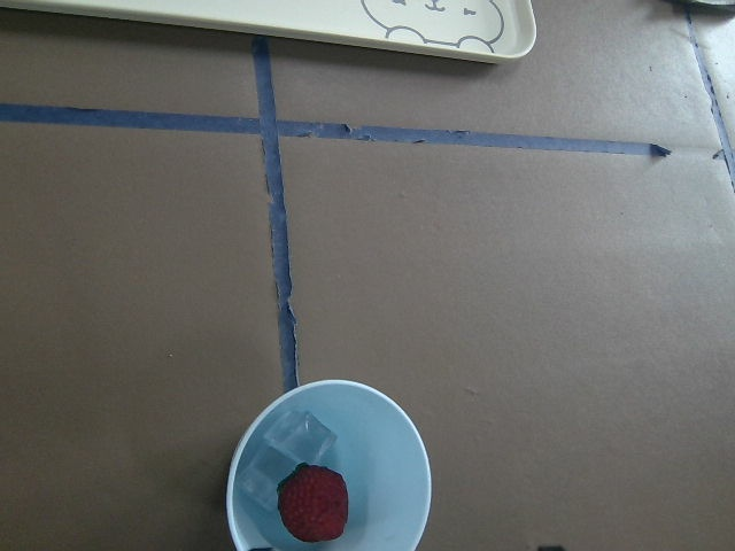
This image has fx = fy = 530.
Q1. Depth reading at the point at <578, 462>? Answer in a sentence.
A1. The distance between the lens and the point at <578, 462> is 33.3 cm.

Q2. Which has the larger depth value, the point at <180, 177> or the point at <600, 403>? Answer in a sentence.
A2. For the point at <180, 177> versus the point at <600, 403>, the deeper object is the point at <600, 403>.

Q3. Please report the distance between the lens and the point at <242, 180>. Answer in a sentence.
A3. Seen from the camera, the point at <242, 180> lies at a depth of 29.9 cm.

